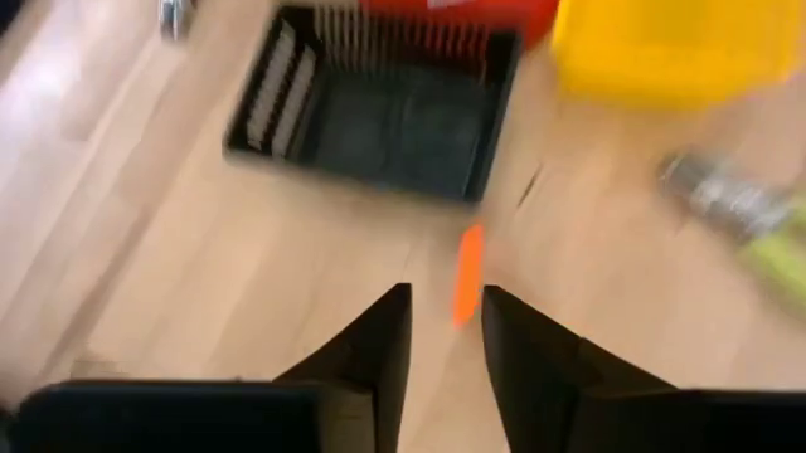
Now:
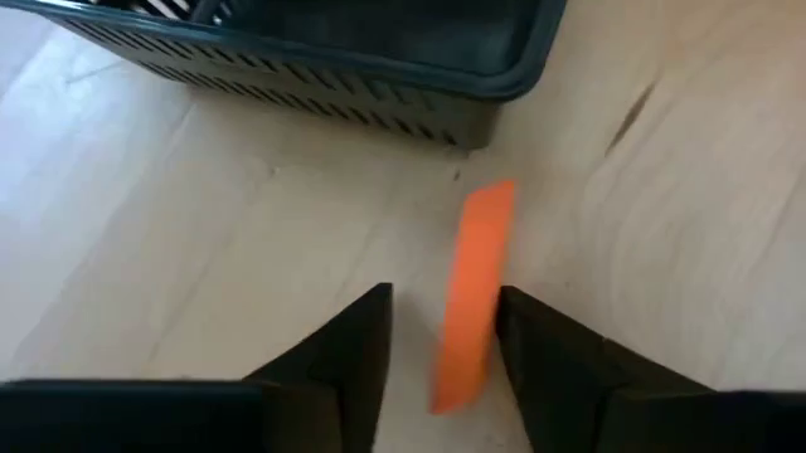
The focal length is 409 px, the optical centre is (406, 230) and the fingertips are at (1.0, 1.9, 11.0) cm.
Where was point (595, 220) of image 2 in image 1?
[517, 239]
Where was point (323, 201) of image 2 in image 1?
[382, 237]
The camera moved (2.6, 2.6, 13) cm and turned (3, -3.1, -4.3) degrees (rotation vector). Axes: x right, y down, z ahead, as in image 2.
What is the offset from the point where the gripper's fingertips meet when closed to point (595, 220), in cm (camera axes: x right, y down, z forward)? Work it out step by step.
Match in image 1: (517, 239)
Lens distortion: small
Without the rotation = (517, 239) rotated by (-3, 3.1, 4.3) degrees = (540, 270)
Shift in x = 540 - 595 = -55 px
Pixels from centre = 540 - 406 = 134 px
Depth = (focal length × move right - pixels from centre × move ahead) / shift = (409 × 2.6 - 134 × 13) / (-55) = (1063.4 - 1742) / (-55) = -678.6 / (-55) = 12.3 cm
Right of the camera = (x - centre x) × depth / focal length = (595 - 406) × 12.3 / 409 = 5.7 cm
Down from the camera = (y - centre y) × depth / focal length = (220 - 230) × 12.3 / 409 = -0.3 cm
From the fingertips = (right, down, depth) - fingertips = (5.7, -0.3, 12.3) - (1.0, 1.9, 11.0) = (4.7, -2.2, 1.3) cm
Between the fingers? no
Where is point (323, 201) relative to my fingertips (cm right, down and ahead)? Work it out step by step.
Match in image 1: (382, 237)
Lens distortion: small
Without the rotation = (382, 237) rotated by (-3, 3.1, 4.3) degrees = (403, 257)
Shift in x = 403 - 323 = 80 px
Pixels from centre = 403 - 406 = -3 px
Depth = (focal length × move right - pixels from centre × move ahead) / shift = (409 × 2.6 - (-3) × 13) / 80 = (1063.4 - (-39)) / 80 = 1102.4 / 80 = 13.8 cm
Right of the camera = (x - centre x) × depth / focal length = (323 - 406) × 13.8 / 409 = -2.8 cm
Down from the camera = (y - centre y) × depth / focal length = (201 - 230) × 13.8 / 409 = -1.0 cm
From the fingertips = (right, down, depth) - fingertips = (-2.8, -1.0, 13.8) - (1.0, 1.9, 11.0) = (-3.8, -2.9, 2.8) cm
Between the fingers? no
